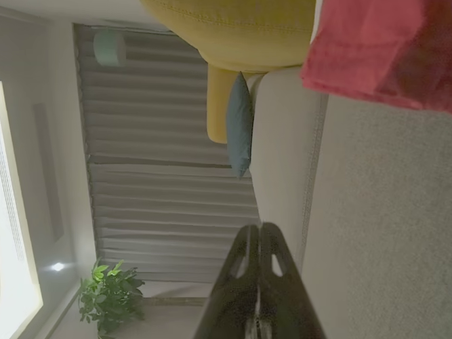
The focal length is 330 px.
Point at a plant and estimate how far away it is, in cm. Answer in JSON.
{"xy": [110, 299], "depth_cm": 352.3}
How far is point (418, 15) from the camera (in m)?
0.097
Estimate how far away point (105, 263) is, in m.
4.327
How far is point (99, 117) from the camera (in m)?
3.720
